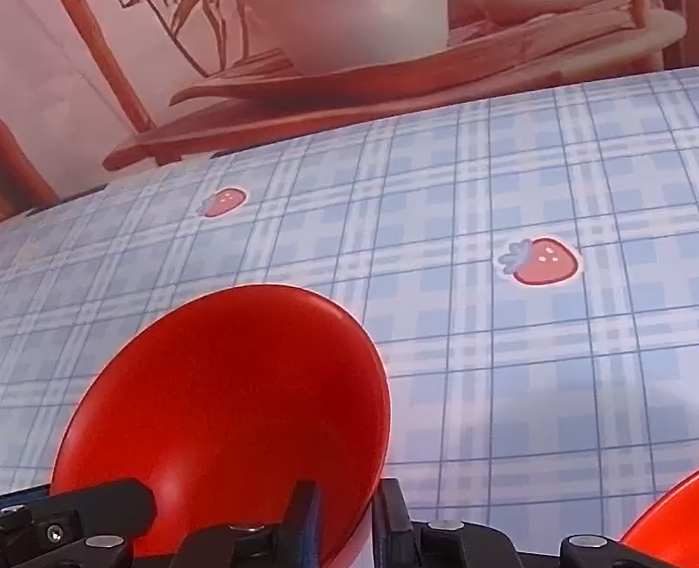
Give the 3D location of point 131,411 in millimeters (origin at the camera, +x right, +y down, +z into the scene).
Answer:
(-72, 41, 204)

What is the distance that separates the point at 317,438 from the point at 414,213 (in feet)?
0.44

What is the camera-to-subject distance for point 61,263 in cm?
38.2

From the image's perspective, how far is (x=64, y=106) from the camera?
490 mm

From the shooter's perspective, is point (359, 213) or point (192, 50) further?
point (192, 50)

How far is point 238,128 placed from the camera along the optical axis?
1.623 ft

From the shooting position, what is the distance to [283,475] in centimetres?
18.4

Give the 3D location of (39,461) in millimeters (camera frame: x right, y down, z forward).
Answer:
(-146, 81, 275)

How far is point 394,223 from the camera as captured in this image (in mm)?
290

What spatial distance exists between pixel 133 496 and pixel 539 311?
5.95 inches

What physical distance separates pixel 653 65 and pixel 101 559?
0.46 metres

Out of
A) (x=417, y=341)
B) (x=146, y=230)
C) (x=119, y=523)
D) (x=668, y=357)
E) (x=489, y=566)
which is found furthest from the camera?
(x=146, y=230)

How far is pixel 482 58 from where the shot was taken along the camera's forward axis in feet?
1.37

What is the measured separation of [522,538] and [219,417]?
10.2 centimetres

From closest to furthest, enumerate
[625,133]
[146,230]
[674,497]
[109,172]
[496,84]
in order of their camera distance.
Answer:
[674,497] < [625,133] < [146,230] < [496,84] < [109,172]

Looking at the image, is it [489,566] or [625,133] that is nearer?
[489,566]

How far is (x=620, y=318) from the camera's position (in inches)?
8.46

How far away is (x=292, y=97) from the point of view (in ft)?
1.53

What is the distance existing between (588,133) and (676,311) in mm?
110

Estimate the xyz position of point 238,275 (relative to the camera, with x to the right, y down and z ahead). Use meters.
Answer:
(-0.052, -0.004, 0.306)

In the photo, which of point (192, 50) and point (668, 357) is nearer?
point (668, 357)

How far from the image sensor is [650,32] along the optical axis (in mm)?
395

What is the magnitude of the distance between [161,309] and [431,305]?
137 millimetres
